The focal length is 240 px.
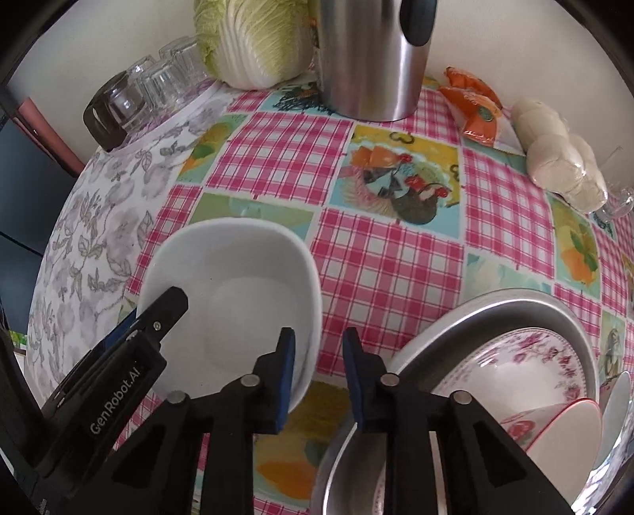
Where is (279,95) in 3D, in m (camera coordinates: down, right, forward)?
(-0.232, -0.048, 0.255)

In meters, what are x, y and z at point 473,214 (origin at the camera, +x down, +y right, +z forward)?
(-0.052, 0.143, 0.182)

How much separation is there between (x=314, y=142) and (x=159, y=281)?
0.619 feet

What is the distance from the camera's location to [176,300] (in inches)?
5.23

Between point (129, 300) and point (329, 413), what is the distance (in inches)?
8.32

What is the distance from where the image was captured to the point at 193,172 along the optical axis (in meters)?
0.224

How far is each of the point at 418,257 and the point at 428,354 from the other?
91 mm

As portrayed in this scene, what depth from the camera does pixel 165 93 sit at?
22.8 cm

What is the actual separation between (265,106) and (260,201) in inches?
6.10

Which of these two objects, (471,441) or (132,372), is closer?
(471,441)

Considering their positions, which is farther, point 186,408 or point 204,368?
point 204,368

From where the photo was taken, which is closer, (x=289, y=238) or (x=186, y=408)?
(x=186, y=408)

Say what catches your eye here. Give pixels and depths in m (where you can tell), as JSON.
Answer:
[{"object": "white bowl", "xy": [234, 293], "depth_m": 0.173}, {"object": "metal basin", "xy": [515, 305], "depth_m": 0.106}, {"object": "red-rimmed dish", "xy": [566, 420]}, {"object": "floral plate", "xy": [527, 361]}, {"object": "checked tablecloth", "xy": [388, 273], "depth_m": 0.176}]

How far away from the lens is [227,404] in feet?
0.210

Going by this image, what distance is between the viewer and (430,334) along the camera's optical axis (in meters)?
0.107

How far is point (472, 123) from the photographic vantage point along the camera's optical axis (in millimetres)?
179

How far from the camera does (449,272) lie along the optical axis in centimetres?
17.0

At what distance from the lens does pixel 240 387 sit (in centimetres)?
7.2
